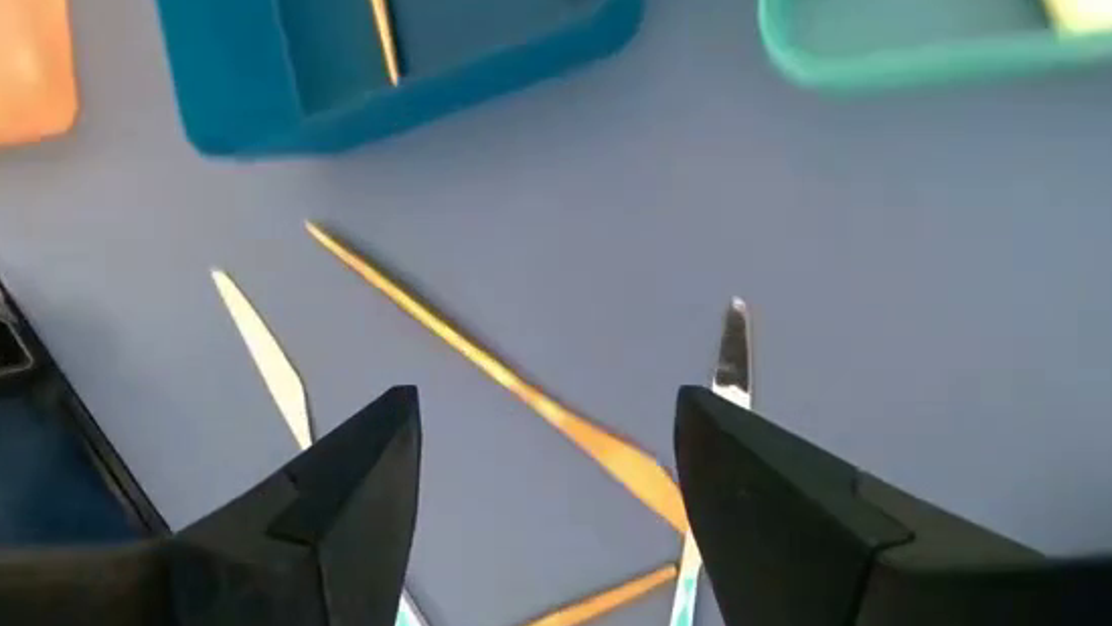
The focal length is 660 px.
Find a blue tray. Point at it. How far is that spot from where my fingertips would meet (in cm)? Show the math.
Where the fingertips would meet: at (552, 418), depth ~ 10.9 cm
Blue tray: at (284, 90), depth ~ 31.0 cm
Ahead = object depth - fingertip depth = 31.0 - 10.9 = 20.1 cm
Right of the fingertips ~ -10.7 cm
Down from the fingertips ~ -12.1 cm
Straight-line distance = sqrt(ahead**2 + right**2 + down**2) = sqrt(20.1**2 + (-10.7)**2 + (-12.1)**2) = 25.8 cm
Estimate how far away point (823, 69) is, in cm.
23.4
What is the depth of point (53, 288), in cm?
43.7
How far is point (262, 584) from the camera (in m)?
0.045
